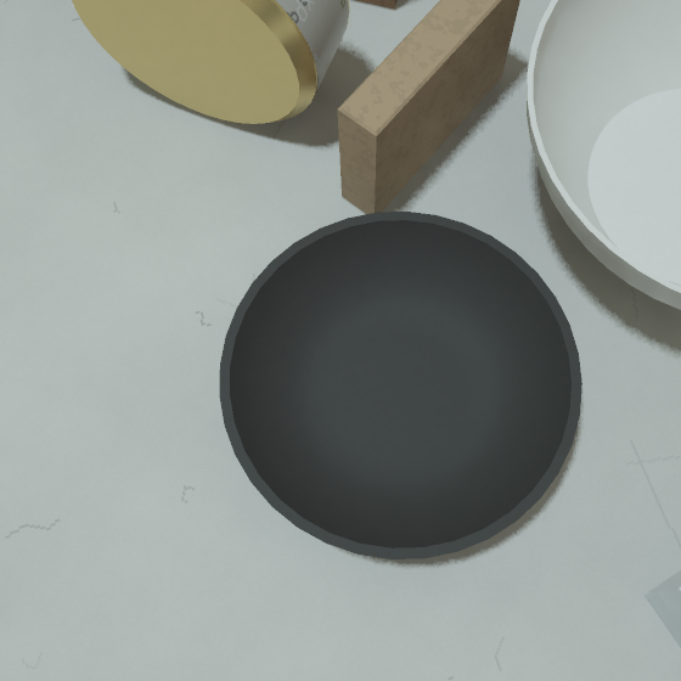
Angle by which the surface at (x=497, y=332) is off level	38°
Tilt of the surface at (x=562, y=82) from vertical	30°
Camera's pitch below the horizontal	71°
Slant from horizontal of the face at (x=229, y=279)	0°
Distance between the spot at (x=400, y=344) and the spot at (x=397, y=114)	2.8 inches
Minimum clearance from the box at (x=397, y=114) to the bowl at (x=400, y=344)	0.4 inches
